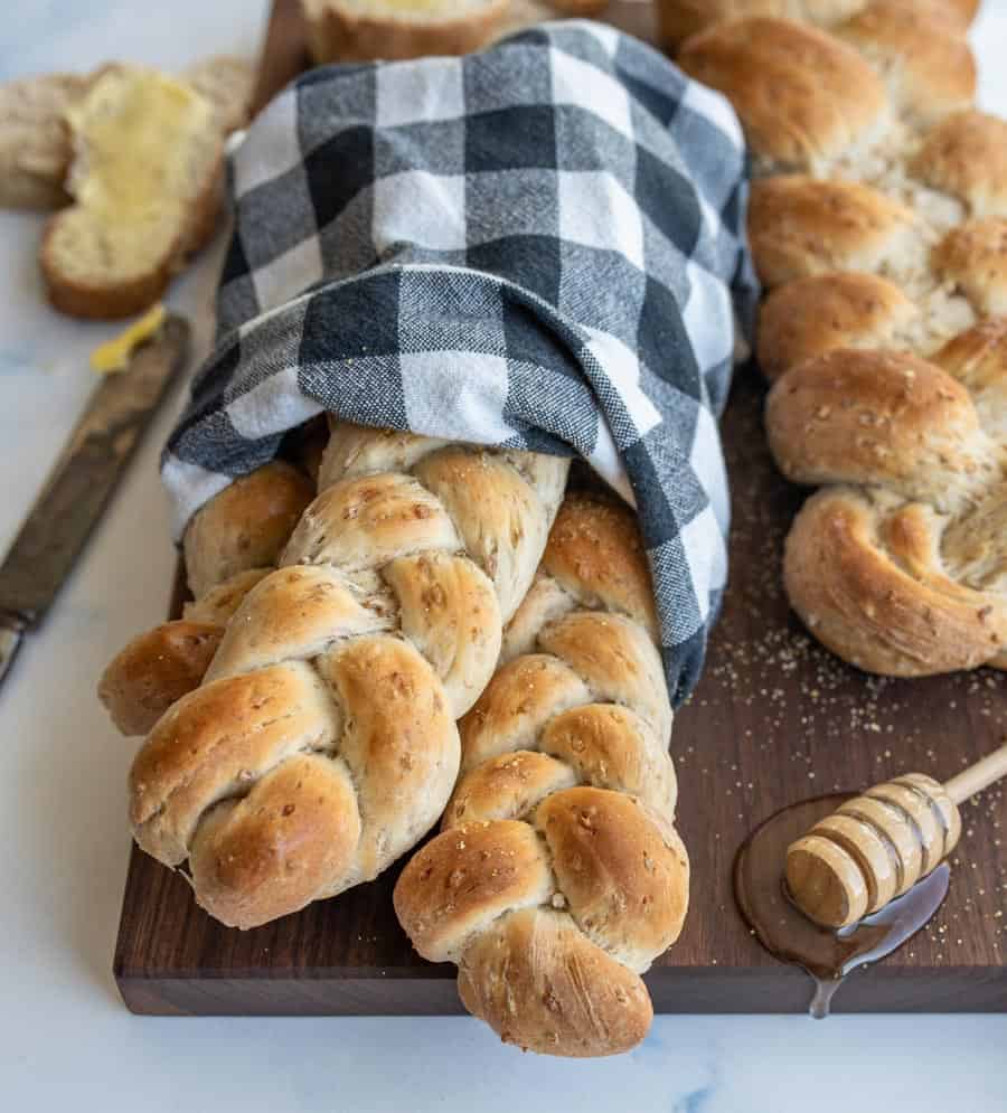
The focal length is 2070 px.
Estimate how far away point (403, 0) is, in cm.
84.8
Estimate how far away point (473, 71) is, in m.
0.695
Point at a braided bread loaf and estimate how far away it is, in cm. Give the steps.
Pixel: (561, 810)
Endpoints: (534, 1047), (596, 501)
Span in pixels = √((596 - 534)² + (1047 - 501)²) = 550 px
True span ≈ 14.9 cm
Distance from the camera = focal length · true span / span in pixels = 2070 · 14.9 / 550 = 56.1 cm
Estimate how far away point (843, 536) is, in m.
0.658
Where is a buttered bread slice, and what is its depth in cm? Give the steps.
Pixel: (132, 192)
Endpoints: (94, 316), (168, 78)
Span in pixels = √((168 - 94)² + (316 - 78)²) = 249 px
True span ≈ 9.8 cm
Distance from the camera = focal length · true span / span in pixels = 2070 · 9.8 / 249 = 81.5 cm
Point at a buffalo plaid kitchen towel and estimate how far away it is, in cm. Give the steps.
Pixel: (498, 283)
Endpoints: (235, 210), (744, 339)
Span in pixels = √((744 - 235)² + (339 - 210)²) = 525 px
True span ≈ 16.7 cm
Distance from the camera = focal length · true span / span in pixels = 2070 · 16.7 / 525 = 65.8 cm
